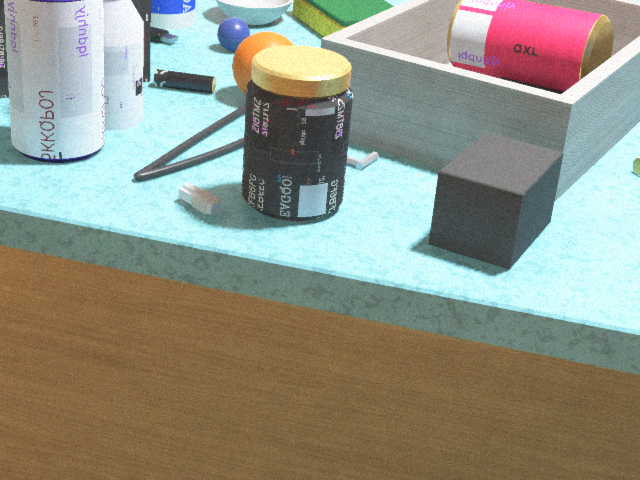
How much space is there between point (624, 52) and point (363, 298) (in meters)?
0.34

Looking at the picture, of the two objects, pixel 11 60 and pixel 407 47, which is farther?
pixel 407 47

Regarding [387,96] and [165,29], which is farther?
[165,29]

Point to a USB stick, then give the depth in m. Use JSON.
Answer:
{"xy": [162, 36], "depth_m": 1.054}

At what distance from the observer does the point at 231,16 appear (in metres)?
1.12

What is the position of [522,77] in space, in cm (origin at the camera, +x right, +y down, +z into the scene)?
(16.4, -13.2, 93.0)

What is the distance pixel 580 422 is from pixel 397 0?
0.77 metres

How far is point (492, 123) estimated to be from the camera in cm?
81.6

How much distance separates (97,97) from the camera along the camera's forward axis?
805 millimetres

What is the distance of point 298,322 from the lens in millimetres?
1905

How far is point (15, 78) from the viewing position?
2.577 ft

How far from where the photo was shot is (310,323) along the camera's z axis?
1905 mm

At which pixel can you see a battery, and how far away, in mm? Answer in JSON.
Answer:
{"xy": [184, 81], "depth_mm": 947}

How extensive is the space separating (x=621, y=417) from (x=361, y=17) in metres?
0.91

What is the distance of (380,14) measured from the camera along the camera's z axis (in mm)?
933

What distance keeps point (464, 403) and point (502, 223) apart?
106.3cm

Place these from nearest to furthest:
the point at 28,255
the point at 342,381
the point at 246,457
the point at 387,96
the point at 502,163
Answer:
the point at 502,163 < the point at 387,96 < the point at 246,457 < the point at 342,381 < the point at 28,255

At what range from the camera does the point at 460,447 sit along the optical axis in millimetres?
1640

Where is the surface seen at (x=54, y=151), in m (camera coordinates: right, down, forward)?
(-0.186, -0.062, 0.801)
